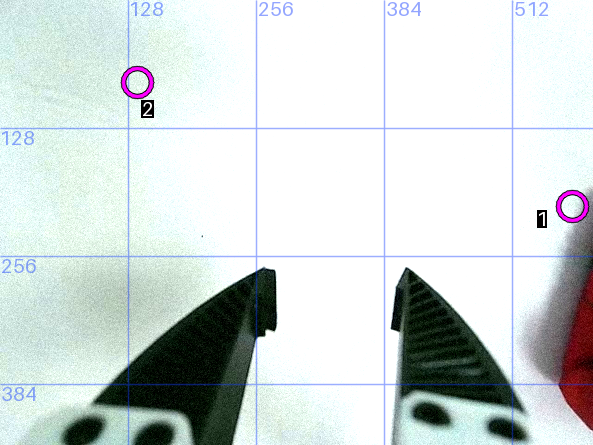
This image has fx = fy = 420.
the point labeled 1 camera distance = 22 centimeters.
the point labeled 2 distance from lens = 23 centimeters.
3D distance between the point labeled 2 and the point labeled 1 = 24 centimeters.
